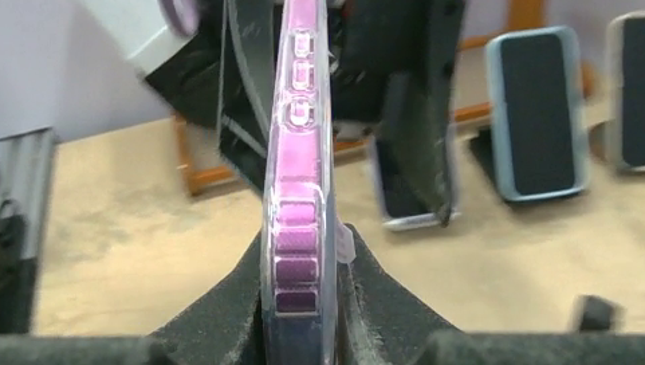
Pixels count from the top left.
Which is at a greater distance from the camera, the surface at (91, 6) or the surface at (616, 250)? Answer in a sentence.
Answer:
The surface at (616, 250) is further away.
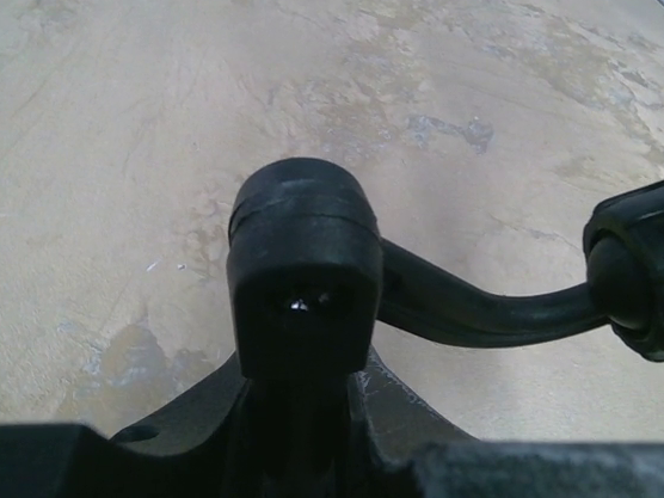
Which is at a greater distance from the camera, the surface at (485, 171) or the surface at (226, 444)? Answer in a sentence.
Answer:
The surface at (485, 171) is further away.
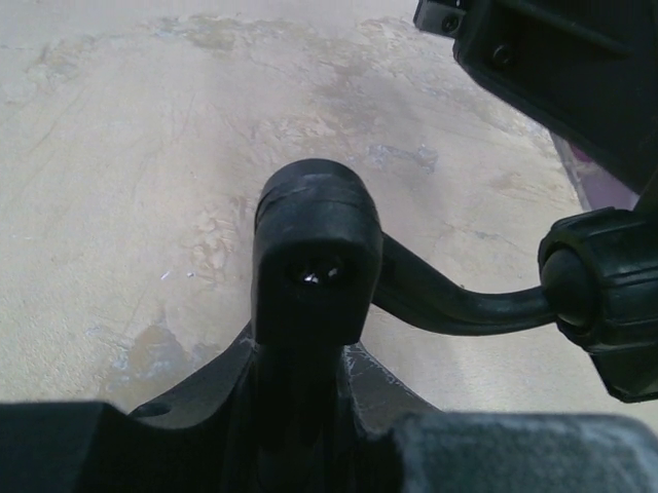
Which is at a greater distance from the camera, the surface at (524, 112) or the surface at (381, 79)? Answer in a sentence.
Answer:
The surface at (381, 79) is further away.
